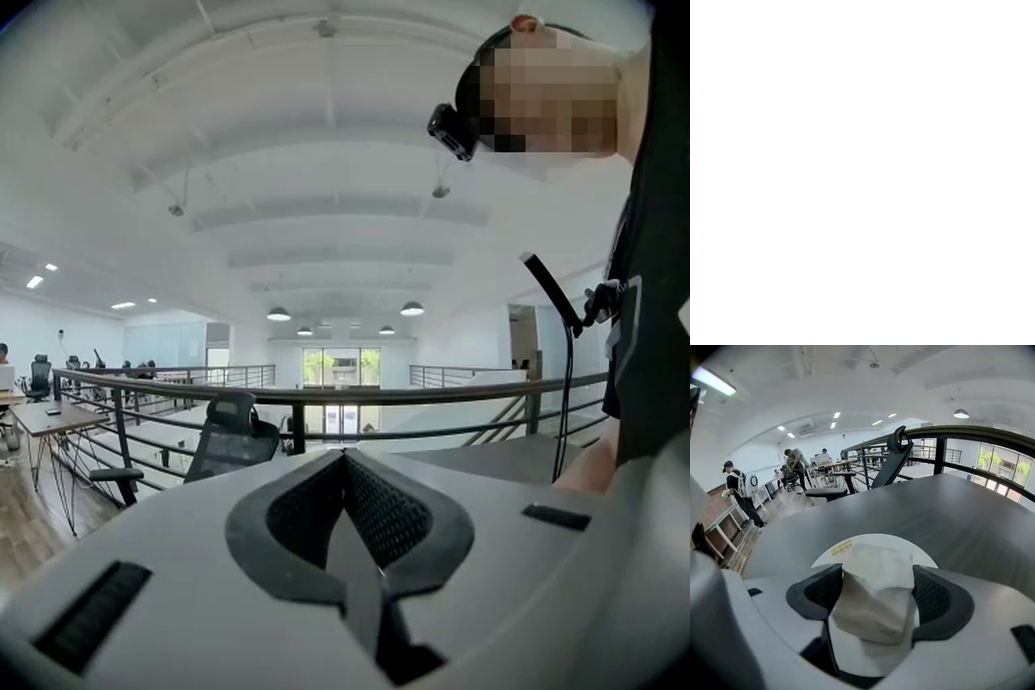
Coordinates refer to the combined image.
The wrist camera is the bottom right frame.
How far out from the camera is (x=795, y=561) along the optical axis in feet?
0.529

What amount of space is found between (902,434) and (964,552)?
2.427ft

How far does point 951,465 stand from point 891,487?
0.488m

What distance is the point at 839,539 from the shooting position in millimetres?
185

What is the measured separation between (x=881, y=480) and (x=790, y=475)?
4.828 m

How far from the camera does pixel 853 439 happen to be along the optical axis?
5627 millimetres

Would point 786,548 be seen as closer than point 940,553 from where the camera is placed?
No

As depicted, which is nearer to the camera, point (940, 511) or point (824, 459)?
point (940, 511)

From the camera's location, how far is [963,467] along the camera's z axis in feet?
1.143

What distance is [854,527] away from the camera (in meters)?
0.202

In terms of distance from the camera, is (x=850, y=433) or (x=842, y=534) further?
(x=850, y=433)

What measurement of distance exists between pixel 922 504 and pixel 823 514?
252 mm

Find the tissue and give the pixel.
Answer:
[873, 598]

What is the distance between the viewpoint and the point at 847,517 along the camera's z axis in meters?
0.234

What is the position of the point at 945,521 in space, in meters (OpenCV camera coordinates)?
(0.164, 0.009, 0.163)

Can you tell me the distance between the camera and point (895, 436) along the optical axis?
0.508 meters

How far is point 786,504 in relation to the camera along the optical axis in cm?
283.2

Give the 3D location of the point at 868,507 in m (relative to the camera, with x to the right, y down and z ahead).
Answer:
(0.014, -0.026, 0.253)
